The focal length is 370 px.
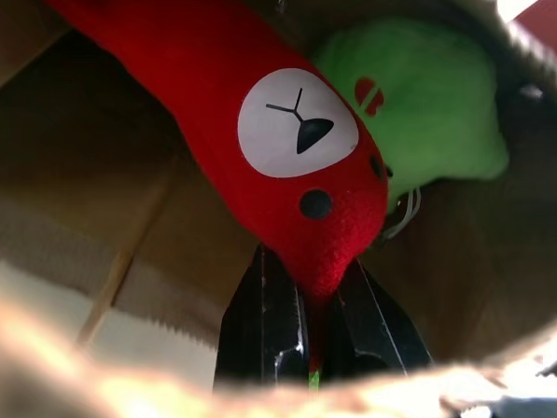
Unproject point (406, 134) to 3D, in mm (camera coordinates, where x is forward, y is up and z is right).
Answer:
(133, 27, 46)

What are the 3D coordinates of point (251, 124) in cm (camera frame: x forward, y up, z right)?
(9.1, 2.1, -0.7)

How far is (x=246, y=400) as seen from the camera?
57 mm

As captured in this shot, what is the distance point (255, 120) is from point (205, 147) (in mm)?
16

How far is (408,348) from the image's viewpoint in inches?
2.49

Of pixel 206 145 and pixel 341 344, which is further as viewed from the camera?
pixel 206 145

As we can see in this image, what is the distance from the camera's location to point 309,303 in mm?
72

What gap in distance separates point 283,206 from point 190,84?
0.044 metres

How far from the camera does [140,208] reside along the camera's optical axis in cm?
14.4

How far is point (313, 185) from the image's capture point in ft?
0.269

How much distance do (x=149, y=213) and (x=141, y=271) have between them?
2.3 cm

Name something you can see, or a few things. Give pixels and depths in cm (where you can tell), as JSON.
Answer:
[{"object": "bright green toy", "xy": [424, 96]}, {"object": "red pepper toy", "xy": [284, 142], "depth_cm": 8.7}]

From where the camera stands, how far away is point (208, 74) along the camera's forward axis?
0.097 meters

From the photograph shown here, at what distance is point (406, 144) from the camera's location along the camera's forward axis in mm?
134

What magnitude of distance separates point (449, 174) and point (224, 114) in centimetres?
9.4

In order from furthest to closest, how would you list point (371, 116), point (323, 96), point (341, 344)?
1. point (371, 116)
2. point (323, 96)
3. point (341, 344)

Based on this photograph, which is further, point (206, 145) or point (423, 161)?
point (423, 161)

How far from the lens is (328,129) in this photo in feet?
0.282
